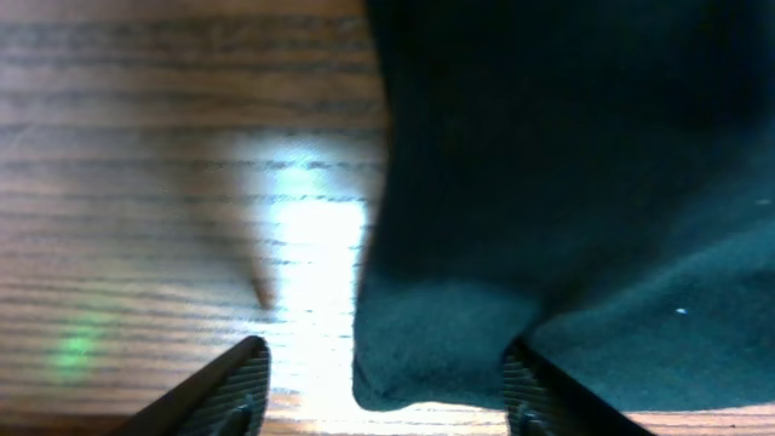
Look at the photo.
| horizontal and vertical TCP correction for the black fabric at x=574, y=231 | Right 1.5 inches, up 1.4 inches. |
